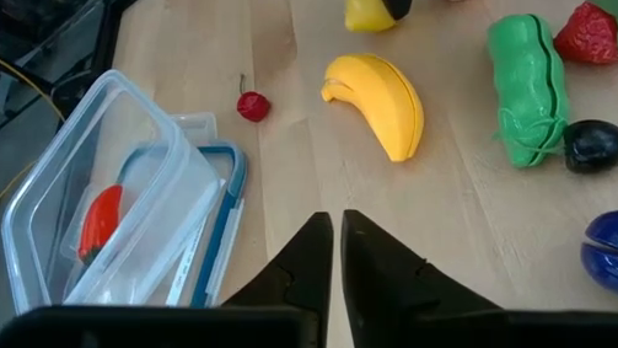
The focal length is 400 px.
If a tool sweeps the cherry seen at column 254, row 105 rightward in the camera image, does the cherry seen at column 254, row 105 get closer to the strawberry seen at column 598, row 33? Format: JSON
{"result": "yes"}

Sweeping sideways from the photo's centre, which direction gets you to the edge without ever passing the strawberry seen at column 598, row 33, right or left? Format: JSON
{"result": "left"}

